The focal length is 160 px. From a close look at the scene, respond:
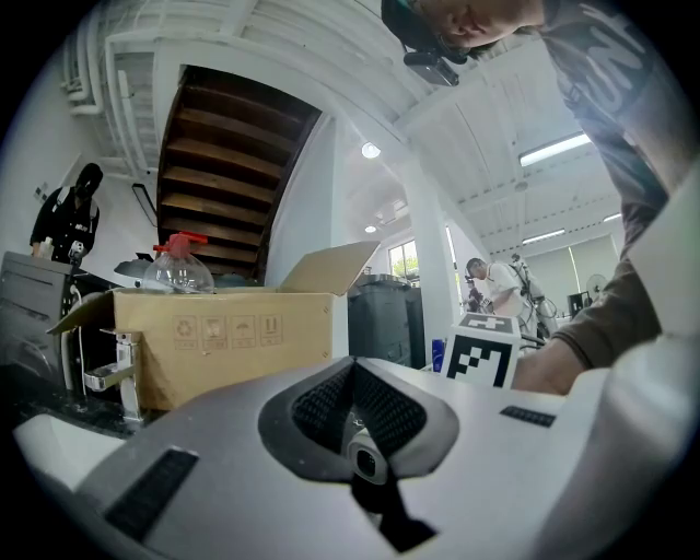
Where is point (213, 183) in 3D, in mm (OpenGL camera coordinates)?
(-1340, 934, -1198)

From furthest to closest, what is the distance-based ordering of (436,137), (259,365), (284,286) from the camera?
(436,137)
(284,286)
(259,365)

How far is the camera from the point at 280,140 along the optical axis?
1.23 metres

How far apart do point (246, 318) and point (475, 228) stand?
436.4 cm

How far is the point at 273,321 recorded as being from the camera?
351 mm

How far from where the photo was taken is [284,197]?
1.90 meters

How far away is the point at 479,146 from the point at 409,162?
1.05 meters

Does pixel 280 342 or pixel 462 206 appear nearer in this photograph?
pixel 280 342

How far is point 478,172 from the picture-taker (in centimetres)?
180.7

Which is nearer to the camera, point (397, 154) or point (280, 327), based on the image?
point (280, 327)

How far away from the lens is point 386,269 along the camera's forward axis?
639.3cm

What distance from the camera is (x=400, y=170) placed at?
160.4 centimetres

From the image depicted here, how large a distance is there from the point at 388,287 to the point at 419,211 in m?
0.83

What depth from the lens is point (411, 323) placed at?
138.8 cm

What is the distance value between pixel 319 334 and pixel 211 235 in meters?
1.97

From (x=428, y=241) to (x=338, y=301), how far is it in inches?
38.99

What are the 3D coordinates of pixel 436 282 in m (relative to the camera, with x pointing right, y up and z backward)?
(0.674, -0.032, -1.214)

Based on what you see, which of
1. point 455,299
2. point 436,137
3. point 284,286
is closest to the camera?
point 284,286

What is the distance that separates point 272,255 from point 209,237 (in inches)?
31.78

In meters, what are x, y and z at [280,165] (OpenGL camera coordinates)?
(-0.737, 1.181, -1.447)

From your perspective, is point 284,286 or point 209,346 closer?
point 209,346

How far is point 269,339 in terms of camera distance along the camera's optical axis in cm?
34.1

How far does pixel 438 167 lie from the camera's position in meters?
1.85
